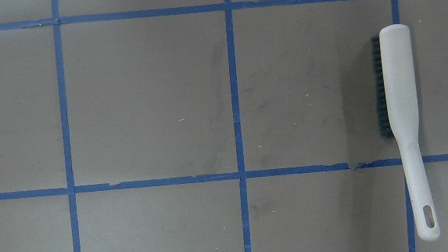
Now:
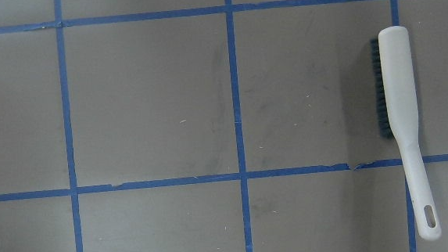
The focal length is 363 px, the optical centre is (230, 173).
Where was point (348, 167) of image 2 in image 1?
[347, 167]
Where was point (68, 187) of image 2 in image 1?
[65, 186]
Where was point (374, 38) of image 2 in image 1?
[375, 37]
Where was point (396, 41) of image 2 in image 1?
[397, 39]
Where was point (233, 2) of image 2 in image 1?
[232, 0]
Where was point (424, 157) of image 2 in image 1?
[424, 157]
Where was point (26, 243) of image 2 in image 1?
[23, 243]
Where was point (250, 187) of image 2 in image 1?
[249, 186]
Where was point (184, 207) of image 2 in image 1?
[183, 206]
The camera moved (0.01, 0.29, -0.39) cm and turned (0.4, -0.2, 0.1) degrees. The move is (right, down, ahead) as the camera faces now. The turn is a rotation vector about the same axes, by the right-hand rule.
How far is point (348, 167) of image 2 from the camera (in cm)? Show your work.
In image 1: (347, 167)
Lens distortion: small
Without the rotation = (347, 167) rotated by (-0.4, 0.2, -0.1) degrees = (348, 169)
Parallax in y = 169 − 167 = 2 px, too small to triangulate
Estimated depth ≈ 52.2 cm
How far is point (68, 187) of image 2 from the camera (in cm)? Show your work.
In image 1: (65, 186)
Lens distortion: small
Without the rotation = (65, 186) rotated by (-0.4, 0.2, -0.1) degrees = (67, 189)
Parallax in y = 189 − 187 = 2 px, too small to triangulate
Estimated depth ≈ 51.9 cm
